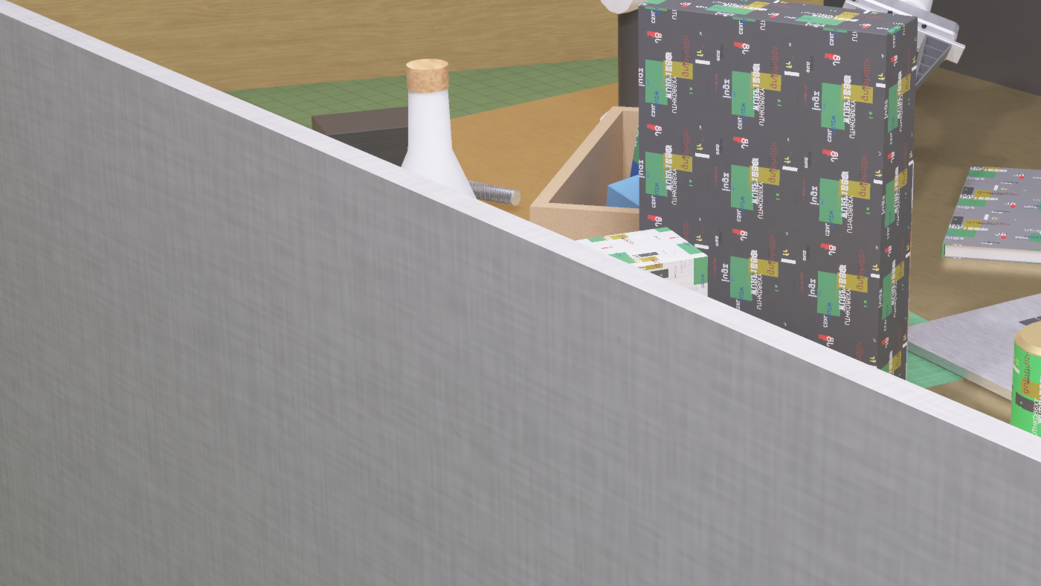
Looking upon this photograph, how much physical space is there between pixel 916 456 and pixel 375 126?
1.30 metres

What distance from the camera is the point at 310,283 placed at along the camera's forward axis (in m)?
1.65

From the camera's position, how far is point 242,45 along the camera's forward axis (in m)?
5.55

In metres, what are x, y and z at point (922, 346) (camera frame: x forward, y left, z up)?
(2.110, -0.327, -0.043)

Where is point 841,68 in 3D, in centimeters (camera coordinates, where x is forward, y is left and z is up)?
(187.1, -23.2, 16.2)

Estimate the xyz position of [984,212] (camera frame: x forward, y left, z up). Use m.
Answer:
(2.419, -0.433, 0.075)

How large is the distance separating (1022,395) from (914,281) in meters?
0.44

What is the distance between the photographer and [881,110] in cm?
186.5

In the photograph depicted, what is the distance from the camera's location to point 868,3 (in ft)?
7.93

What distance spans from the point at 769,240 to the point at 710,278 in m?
0.06

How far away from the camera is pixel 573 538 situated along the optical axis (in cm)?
146.0

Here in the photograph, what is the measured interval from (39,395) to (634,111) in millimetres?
636

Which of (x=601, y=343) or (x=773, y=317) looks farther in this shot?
(x=773, y=317)

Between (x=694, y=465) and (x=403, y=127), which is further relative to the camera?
(x=403, y=127)

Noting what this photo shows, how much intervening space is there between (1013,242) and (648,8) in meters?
0.56

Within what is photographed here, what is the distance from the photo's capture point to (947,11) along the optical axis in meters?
2.92

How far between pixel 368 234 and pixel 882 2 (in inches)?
38.49

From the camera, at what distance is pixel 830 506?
1.26 m

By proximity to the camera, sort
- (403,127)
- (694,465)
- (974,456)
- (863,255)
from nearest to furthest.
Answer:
1. (974,456)
2. (694,465)
3. (863,255)
4. (403,127)

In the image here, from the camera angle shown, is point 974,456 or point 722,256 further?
point 722,256

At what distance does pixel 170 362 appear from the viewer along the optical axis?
1.84 metres

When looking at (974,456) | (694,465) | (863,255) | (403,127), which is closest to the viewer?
(974,456)

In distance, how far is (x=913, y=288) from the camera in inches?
89.38
